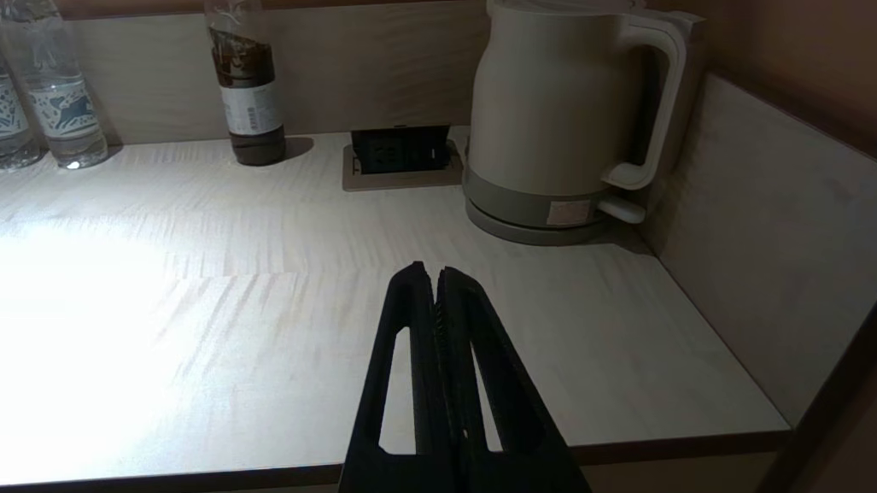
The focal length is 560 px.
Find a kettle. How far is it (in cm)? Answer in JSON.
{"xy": [558, 85], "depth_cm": 41.6}
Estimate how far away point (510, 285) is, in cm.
45.2
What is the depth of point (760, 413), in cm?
34.7
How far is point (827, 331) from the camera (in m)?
0.30
